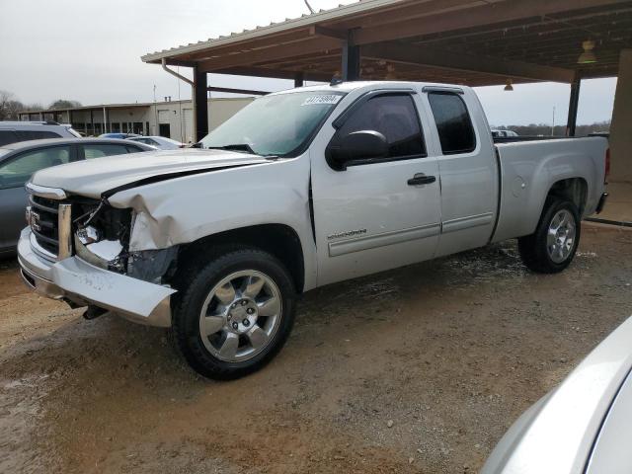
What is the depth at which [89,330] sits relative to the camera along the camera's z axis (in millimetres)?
4227

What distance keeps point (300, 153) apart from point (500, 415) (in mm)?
2079

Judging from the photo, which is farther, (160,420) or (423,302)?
(423,302)

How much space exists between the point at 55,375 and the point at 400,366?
232 cm

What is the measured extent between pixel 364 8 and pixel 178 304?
6683mm

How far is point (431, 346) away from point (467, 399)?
764 mm

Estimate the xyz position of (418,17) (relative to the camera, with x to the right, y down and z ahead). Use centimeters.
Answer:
(166, -357, 849)

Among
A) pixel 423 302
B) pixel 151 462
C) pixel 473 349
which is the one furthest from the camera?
pixel 423 302

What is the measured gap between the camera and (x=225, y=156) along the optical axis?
362cm

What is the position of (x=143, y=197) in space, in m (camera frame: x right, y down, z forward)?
(-0.95, -0.22, 2.89)

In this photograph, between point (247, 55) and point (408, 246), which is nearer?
point (408, 246)

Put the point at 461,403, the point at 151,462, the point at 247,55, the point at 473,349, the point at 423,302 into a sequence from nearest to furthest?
the point at 151,462, the point at 461,403, the point at 473,349, the point at 423,302, the point at 247,55

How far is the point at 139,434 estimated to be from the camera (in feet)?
9.39

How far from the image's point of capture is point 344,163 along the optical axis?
12.2ft

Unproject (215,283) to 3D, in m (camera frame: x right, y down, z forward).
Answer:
(-0.61, 0.28, 3.18)

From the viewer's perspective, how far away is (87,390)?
10.9 feet

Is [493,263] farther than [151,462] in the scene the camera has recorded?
Yes

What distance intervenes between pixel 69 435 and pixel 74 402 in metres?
0.36

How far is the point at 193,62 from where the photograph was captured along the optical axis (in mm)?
14031

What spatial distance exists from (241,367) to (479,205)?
2631 millimetres

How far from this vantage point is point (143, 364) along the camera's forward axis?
3.64 m

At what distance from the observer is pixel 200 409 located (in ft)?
10.2

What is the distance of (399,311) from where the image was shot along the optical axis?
183 inches
